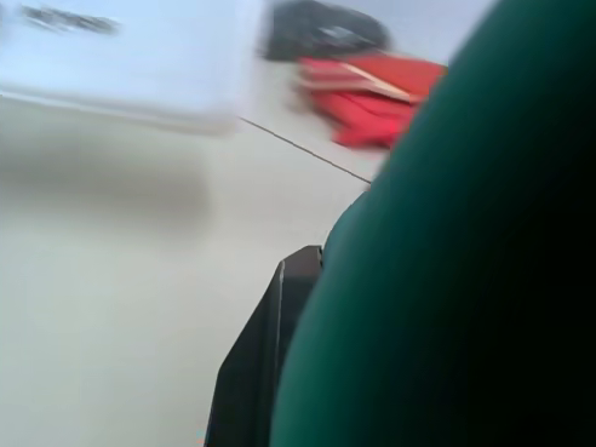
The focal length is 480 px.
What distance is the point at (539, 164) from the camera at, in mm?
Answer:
55 millimeters.
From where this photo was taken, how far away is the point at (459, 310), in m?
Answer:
0.059 meters.
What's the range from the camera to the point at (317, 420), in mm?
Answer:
61 millimeters.
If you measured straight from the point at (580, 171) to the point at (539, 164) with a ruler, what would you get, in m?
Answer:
0.005 meters.
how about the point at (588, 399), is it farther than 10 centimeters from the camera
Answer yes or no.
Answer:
No.
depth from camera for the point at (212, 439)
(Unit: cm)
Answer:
6.4 centimeters.
